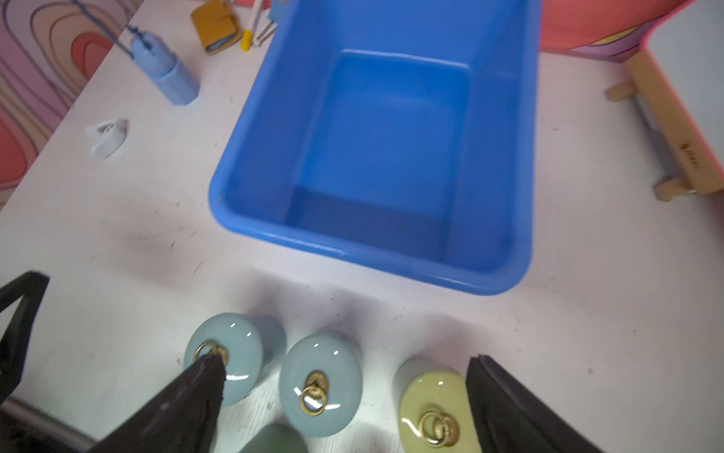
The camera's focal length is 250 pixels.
Input: Say how far the tool tip is from the blue-grey canister.
Output: 19.3 cm.
